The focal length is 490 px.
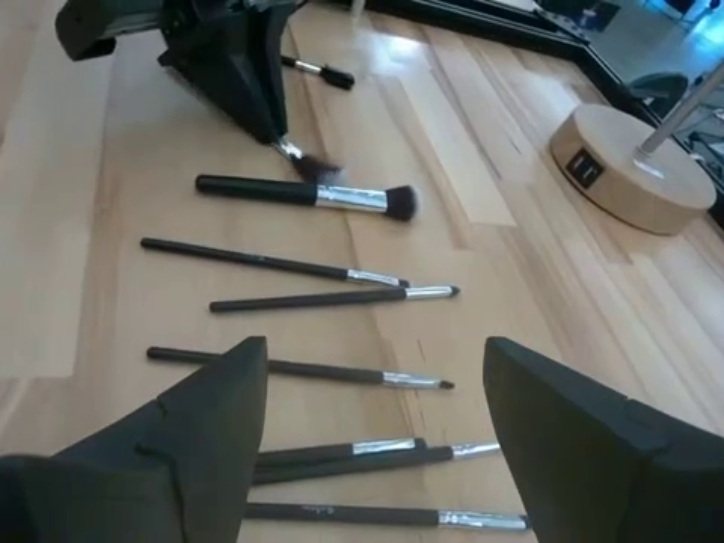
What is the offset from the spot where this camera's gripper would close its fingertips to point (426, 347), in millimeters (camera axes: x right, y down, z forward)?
(29, 21, 149)

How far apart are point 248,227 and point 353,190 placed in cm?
7.2

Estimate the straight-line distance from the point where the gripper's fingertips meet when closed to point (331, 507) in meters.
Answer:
0.109

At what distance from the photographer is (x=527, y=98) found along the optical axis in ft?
1.681

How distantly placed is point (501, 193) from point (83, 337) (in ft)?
0.981

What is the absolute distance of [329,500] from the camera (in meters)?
0.192

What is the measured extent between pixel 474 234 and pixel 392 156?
0.083 meters

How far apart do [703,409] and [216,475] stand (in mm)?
334

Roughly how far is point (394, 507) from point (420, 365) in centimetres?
7.1

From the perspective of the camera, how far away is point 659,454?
6.2 centimetres

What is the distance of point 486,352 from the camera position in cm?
10.8

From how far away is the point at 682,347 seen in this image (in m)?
0.338

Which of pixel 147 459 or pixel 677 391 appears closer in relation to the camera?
pixel 147 459

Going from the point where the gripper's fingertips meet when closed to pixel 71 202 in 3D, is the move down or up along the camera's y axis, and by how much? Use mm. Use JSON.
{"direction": "up", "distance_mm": 53}

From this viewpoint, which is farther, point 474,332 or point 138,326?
point 474,332

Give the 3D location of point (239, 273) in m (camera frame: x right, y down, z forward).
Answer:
(-0.062, 0.001, 0.244)

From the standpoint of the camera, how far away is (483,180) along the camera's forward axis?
15.01 inches

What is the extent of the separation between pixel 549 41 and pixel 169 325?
1.941 ft

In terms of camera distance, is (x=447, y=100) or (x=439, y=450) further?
(x=447, y=100)

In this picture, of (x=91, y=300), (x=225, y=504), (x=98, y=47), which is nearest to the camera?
(x=225, y=504)

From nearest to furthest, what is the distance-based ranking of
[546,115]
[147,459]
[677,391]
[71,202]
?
1. [147,459]
2. [71,202]
3. [677,391]
4. [546,115]

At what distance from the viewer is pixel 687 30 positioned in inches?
177.71

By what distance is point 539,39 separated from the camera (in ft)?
1.982

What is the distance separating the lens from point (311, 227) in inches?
11.15

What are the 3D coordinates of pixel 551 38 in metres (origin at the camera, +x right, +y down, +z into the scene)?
(0.230, -0.285, 0.610)

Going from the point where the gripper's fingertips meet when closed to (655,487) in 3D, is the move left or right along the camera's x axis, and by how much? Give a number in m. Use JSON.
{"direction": "right", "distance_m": 0.031}

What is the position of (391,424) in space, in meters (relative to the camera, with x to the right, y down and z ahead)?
(0.013, 0.070, 0.222)
